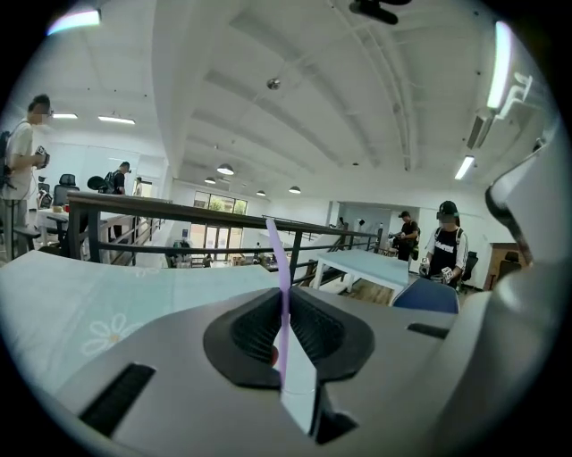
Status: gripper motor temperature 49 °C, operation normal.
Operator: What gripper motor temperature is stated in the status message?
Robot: 49 °C
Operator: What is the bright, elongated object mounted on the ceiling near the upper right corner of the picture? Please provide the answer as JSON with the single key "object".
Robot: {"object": "ceiling light"}
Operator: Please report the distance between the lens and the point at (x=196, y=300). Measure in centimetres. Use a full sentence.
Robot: Looking through the camera, the point at (x=196, y=300) is about 35 cm away.
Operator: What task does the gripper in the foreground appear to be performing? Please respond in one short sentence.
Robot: The gripper appears to be holding a thin, light purple object upright between its jaws.
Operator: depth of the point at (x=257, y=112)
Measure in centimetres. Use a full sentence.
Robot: In camera coordinates, the point at (x=257, y=112) has a depth of 276 cm.
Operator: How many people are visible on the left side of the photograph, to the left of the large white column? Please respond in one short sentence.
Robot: Two people are visible on the left side.
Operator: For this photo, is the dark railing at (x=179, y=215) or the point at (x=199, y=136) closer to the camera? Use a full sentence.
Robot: The dark railing at (x=179, y=215) and the point at (x=199, y=136) differ in depth, and the closer of them is the dark railing at (x=179, y=215).
